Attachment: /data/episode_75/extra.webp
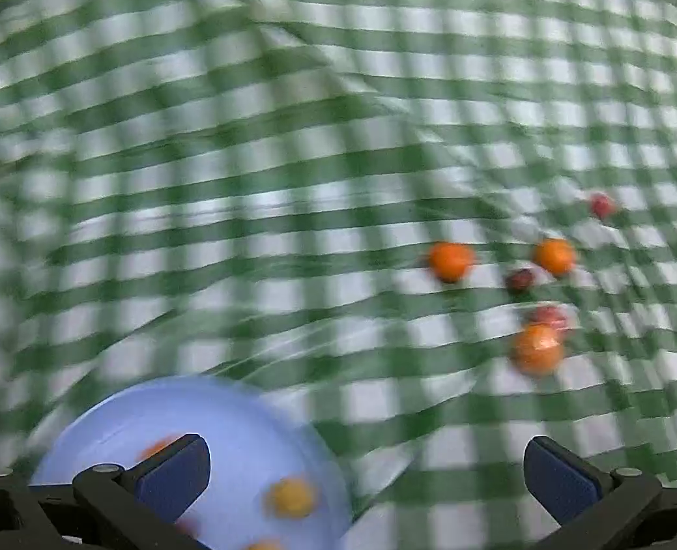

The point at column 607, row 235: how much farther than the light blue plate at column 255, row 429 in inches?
7
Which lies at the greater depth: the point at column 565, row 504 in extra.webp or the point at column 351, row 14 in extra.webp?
point at column 351, row 14 in extra.webp
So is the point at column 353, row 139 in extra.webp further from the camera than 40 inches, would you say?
Nope
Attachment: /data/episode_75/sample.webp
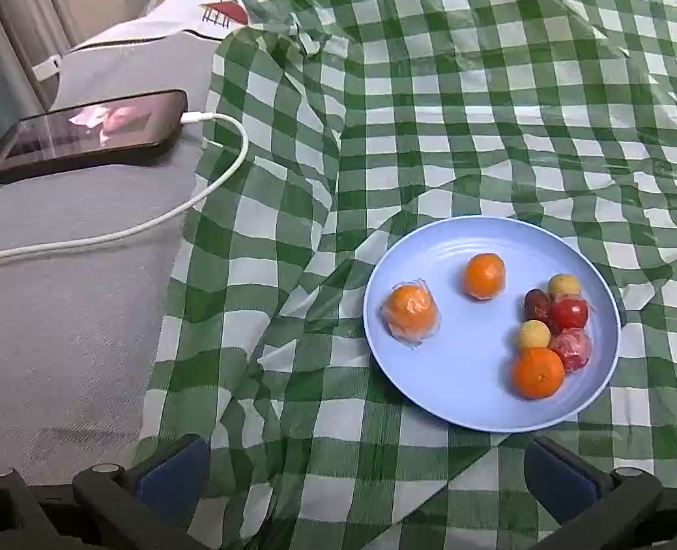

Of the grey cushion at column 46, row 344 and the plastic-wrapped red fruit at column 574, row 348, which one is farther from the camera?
plastic-wrapped red fruit
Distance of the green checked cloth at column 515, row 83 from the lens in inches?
21
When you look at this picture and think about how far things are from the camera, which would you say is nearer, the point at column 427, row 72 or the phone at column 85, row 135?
phone at column 85, row 135
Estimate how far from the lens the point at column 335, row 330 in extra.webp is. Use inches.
15
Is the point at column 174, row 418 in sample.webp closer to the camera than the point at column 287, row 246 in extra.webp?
Yep
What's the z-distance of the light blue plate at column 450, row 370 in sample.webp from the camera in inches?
13
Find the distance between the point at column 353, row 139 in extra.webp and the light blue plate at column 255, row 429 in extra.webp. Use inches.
11
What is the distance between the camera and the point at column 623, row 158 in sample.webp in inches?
19
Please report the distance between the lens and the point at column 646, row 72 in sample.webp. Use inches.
18
